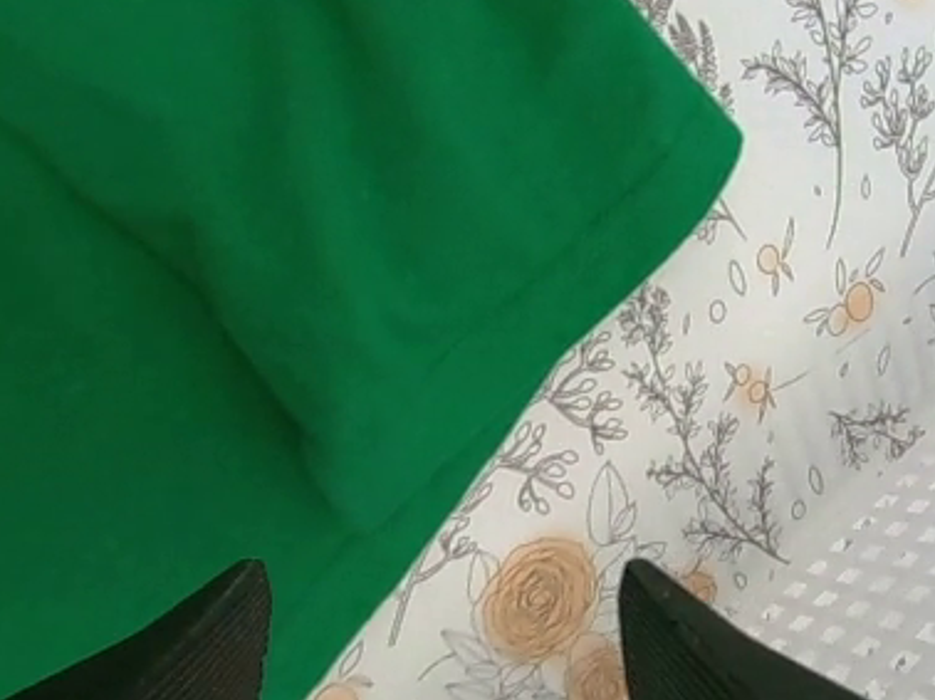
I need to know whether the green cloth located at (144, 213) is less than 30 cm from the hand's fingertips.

Yes

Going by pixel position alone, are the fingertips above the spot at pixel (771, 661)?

Yes

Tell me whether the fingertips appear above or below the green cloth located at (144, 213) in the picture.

Below

